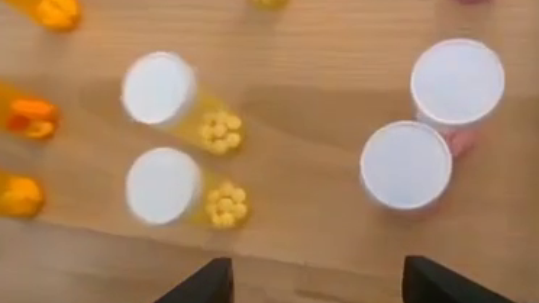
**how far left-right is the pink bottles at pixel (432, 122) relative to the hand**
The left-right offset of the pink bottles at pixel (432, 122) with respect to the end effector is 3.4 cm right.

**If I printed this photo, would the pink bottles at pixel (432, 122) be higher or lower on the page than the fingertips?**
In the photo, the pink bottles at pixel (432, 122) appears higher than the fingertips.

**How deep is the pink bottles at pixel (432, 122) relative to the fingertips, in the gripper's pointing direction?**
Measured along the approach axis, the fingertips are short of the pink bottles at pixel (432, 122) by 4.3 cm.

